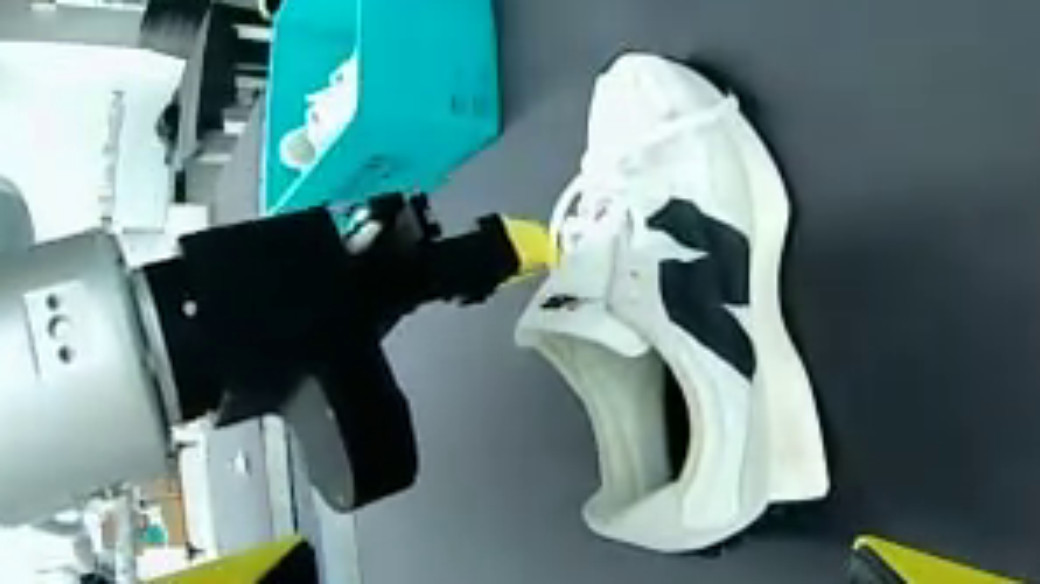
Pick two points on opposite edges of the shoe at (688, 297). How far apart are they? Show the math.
Actual size ≈ 13.9 cm
Edge pixels: (520, 323), (780, 284)
Apparent size = √((780 - 520)² + (323 - 284)²) = 263 px
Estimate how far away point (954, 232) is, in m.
0.313
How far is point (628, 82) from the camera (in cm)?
42.0
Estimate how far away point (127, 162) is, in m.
4.094
